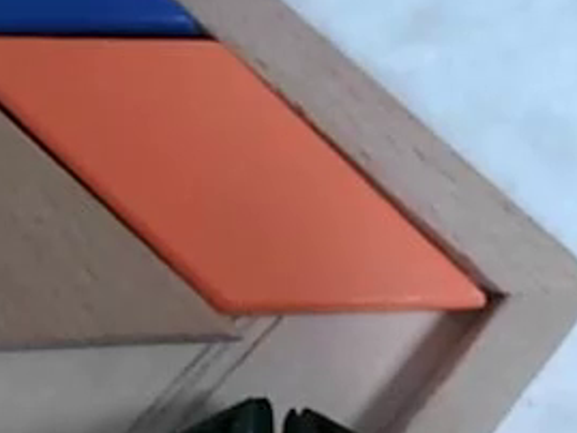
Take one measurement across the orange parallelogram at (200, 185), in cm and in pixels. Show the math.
True size ~ 2.4 cm
Endpoints: (147, 242), (281, 100)
Size in pixels = sqrt((281 - 147)**2 + (242 - 100)**2) = 195 px
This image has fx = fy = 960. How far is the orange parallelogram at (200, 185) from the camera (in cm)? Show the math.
Distance from the camera = focal length * true size / size in pixels = 960 * 2.4 / 195 = 11.8 cm
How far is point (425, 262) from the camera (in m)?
0.121
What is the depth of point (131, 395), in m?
0.120
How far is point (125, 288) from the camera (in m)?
0.116
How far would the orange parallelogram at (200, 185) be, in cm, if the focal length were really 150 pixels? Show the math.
Distance from the camera = focal length * true size / size in pixels = 150 * 2.4 / 195 = 1.8 cm
